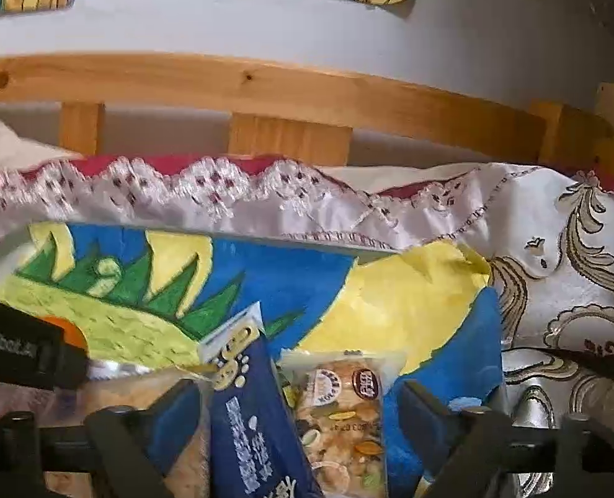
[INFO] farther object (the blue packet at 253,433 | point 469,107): point 469,107
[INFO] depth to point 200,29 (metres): 0.47
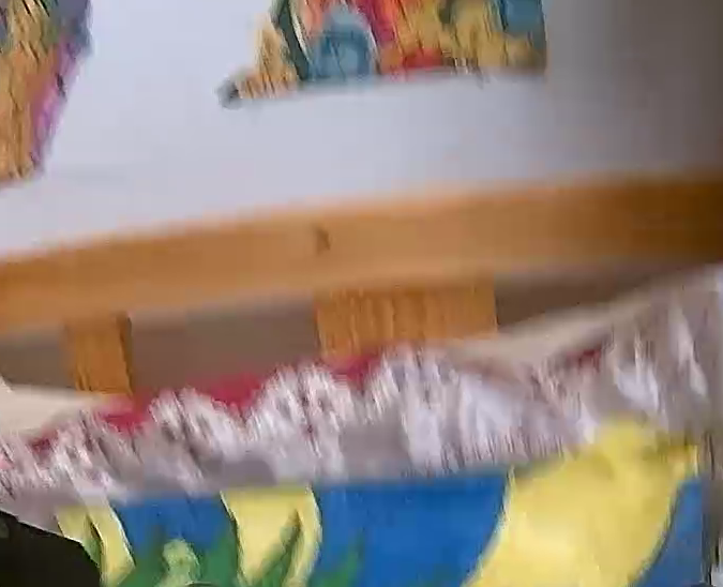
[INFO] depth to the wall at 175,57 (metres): 0.59
